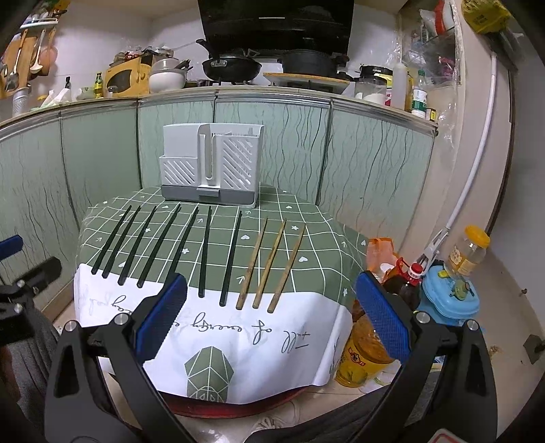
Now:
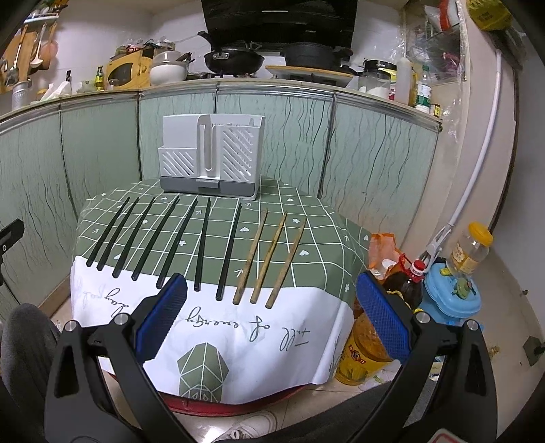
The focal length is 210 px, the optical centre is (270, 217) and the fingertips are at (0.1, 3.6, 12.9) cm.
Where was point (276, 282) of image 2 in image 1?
[277, 288]
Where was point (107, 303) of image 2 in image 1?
[114, 309]
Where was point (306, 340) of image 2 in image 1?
[306, 343]
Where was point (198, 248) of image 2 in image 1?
[201, 256]
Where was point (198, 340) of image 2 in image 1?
[204, 344]
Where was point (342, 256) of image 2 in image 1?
[340, 262]
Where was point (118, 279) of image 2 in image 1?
[124, 287]
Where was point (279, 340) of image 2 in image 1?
[281, 343]
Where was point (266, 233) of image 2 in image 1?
[266, 240]
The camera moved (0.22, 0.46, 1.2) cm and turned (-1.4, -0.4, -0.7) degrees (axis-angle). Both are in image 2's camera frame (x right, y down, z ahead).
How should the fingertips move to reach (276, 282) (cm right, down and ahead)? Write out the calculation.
In image 1: (277, 288)
Lens distortion: small
Without the rotation = (277, 288) rotated by (1.4, 0.4, 0.7) degrees = (278, 282)
Shift in x = 278 − 276 = 2 px, too small to triangulate
Depth ≈ 26.4 cm
Right of the camera ≈ 0.8 cm
Down from the camera ≈ 8.5 cm
From the fingertips = (right, down, depth) − fingertips = (0.8, 8.5, 26.4) − (0.1, 3.6, 12.9) = (0.7, 4.9, 13.5) cm
If I closed now, would that point be between the fingertips? no
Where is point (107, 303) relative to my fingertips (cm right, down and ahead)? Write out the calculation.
In image 1: (114, 309)
Lens distortion: too large to triangulate
Depth ≈ 18.1 cm
Right of the camera ≈ -19.7 cm
Down from the camera ≈ 10.3 cm
From the fingertips = (right, down, depth) − fingertips = (-19.7, 10.3, 18.1) − (0.1, 3.6, 12.9) = (-19.8, 6.7, 5.2) cm
If I closed now, would that point be between the fingertips? no
